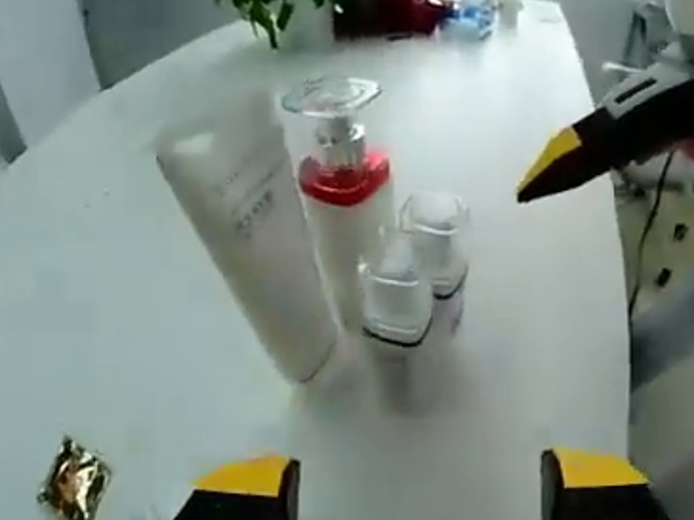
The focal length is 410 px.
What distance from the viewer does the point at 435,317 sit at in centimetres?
19.1

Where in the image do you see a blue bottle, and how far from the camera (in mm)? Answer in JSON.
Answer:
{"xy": [473, 6], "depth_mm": 780}

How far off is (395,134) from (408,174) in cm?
9.3

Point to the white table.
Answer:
[39,311]

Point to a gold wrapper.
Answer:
[73, 482]

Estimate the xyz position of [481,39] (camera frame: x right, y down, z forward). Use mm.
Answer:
(285, -506, 780)

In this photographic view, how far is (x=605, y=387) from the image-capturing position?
0.703ft

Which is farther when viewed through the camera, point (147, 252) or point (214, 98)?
point (214, 98)

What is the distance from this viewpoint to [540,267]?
294 millimetres

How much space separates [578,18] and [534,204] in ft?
6.511

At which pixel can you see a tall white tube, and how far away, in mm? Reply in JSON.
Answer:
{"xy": [248, 244], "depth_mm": 150}

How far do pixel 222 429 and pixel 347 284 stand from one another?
0.126 meters

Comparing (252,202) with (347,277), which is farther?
(347,277)

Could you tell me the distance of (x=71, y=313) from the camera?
0.330 m

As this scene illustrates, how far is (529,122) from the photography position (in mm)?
467

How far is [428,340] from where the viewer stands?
18.6 centimetres

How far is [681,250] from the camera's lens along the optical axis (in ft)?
3.930

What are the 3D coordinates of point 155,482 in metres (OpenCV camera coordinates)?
(-0.130, 0.140, 0.212)

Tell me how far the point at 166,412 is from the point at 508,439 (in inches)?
8.85

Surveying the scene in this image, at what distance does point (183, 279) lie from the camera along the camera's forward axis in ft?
1.113

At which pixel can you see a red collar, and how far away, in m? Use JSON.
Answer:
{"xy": [340, 187], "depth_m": 0.183}
